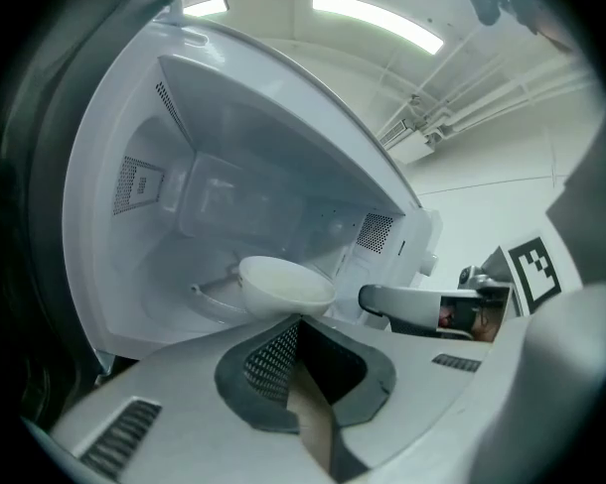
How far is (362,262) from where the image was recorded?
8.79 inches

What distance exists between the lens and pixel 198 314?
0.124 metres

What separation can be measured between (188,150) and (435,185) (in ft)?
9.873

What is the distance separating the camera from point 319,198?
0.335 m

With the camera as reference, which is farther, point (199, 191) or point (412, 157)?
point (412, 157)

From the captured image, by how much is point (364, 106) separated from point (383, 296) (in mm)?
3570

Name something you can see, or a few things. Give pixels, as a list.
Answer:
- bowl [283,286]

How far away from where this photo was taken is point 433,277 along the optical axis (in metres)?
1.576

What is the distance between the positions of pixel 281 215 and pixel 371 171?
0.279 meters

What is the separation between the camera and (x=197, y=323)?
115 millimetres

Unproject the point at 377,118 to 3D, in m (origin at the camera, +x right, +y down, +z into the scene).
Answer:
(1.512, -2.523, 2.342)

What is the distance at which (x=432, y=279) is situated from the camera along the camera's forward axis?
1.580 meters

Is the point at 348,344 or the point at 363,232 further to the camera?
the point at 363,232

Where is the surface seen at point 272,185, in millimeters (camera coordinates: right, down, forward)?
(-71, -130, 332)

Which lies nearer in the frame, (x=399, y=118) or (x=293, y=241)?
(x=293, y=241)

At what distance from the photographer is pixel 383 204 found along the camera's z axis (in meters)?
0.178

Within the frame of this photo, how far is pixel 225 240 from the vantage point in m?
0.319

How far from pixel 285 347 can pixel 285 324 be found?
14 mm
